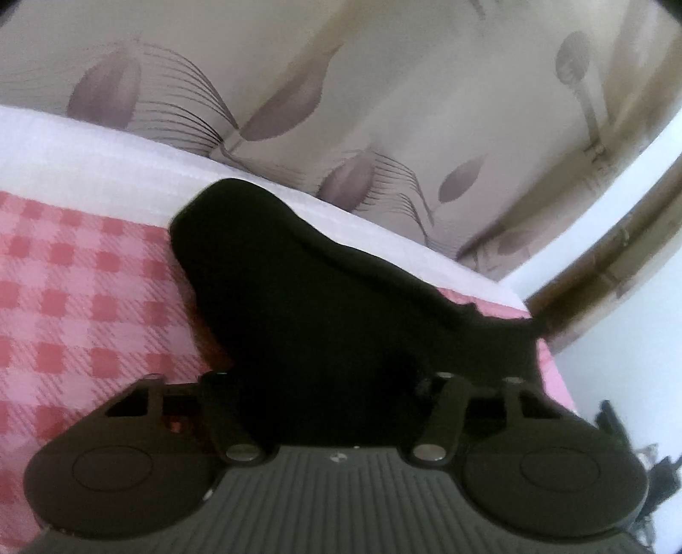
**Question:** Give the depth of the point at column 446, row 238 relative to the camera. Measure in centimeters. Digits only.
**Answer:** 46.2

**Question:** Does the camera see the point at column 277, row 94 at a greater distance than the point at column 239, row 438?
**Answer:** yep

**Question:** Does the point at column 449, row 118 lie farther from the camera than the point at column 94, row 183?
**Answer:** yep

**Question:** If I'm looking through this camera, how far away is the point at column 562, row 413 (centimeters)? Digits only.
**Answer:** 6.7

